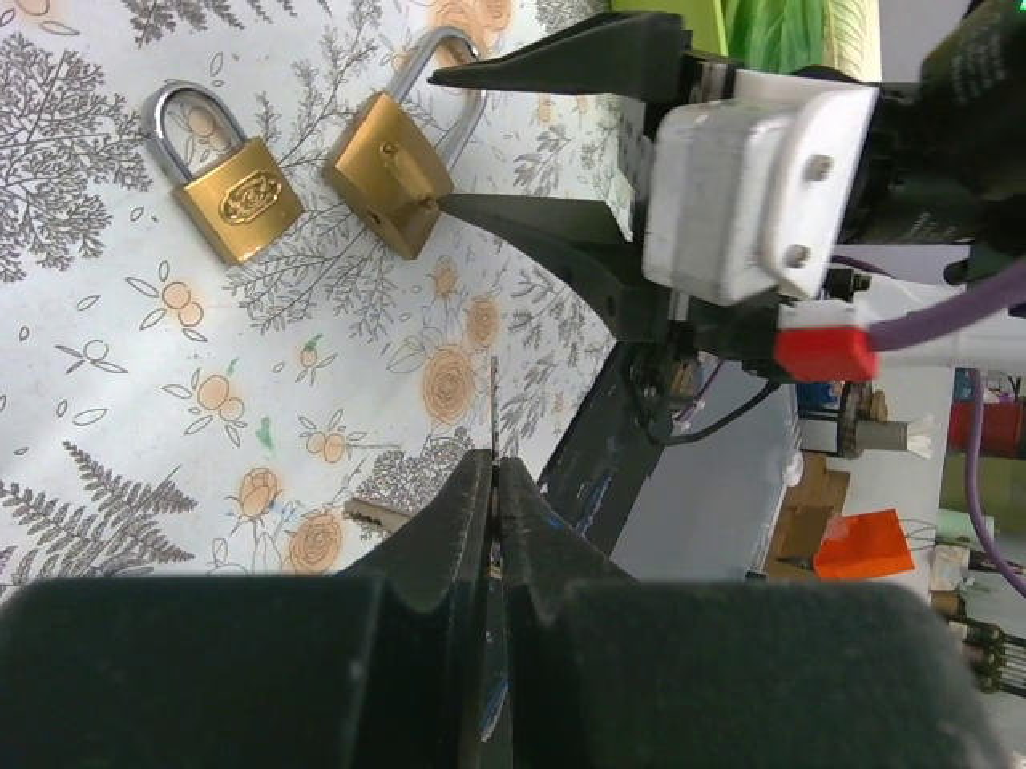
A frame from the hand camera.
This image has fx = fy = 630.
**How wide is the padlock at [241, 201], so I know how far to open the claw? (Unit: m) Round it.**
Around 0.03 m.

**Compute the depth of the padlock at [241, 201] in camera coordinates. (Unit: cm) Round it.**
Around 22 cm.

